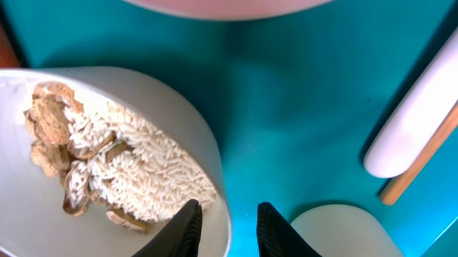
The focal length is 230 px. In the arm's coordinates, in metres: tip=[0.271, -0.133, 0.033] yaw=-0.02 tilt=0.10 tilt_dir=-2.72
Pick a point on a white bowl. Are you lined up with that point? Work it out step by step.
White bowl: pixel (44, 233)
Where the gripper would land: (234, 159)
Error right in the image ≈ -0.092 m
Error up in the image ≈ -0.027 m
Image right, in the arm's axes = (cos(yaw), sin(yaw)) = (cos(-0.02), sin(-0.02)) = (1.000, -0.020)
Image up, in the arm's axes = (-sin(yaw), cos(yaw)) = (0.020, 1.000)
Move = error right × image right + error up × image up = -0.092 × (1.000, -0.020) + (-0.027) × (0.020, 1.000) = (-0.093, -0.025) m
New position = tip + move = (0.271, -0.133) + (-0.093, -0.025) = (0.178, -0.158) m
Distance to move = √((-0.093)² + (-0.025)²) = 0.096 m
Lined up (within 0.02 m)? 0.096 ≥ 0.02, so no
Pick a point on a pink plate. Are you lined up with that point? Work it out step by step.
Pink plate: pixel (230, 10)
Where the gripper would land: (234, 159)
Error right in the image ≈ 0.000 m
Error up in the image ≈ 0.073 m
Image right, in the arm's axes = (cos(yaw), sin(yaw)) = (cos(-0.02), sin(-0.02)) = (1.000, -0.020)
Image up, in the arm's axes = (-sin(yaw), cos(yaw)) = (0.020, 1.000)
Move = error right × image right + error up × image up = 0.000 × (1.000, -0.020) + 0.073 × (0.020, 1.000) = (0.001, 0.073) m
New position = tip + move = (0.271, -0.133) + (0.001, 0.073) = (0.272, -0.060) m
Distance to move = √(0.001² + 0.073²) = 0.073 m
Lined up (within 0.02 m)? 0.073 ≥ 0.02, so no
